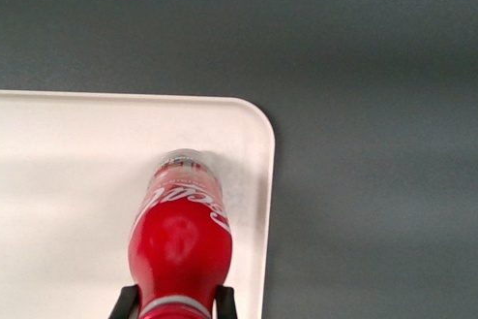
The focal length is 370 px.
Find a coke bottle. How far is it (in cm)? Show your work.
Location: (180, 248)
Endpoints: (131, 276), (216, 289)
Size in pixels = √((216 - 131)² + (289 - 276)²) = 86 px
Actual size ≈ 3.6 cm
Distance from the camera = focal length · actual size / size in pixels = 370 · 3.6 / 86 = 15.5 cm
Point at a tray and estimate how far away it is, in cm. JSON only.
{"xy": [28, 228], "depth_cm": 32.4}
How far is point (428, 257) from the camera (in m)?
0.300
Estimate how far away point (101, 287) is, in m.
0.326
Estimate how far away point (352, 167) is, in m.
0.295
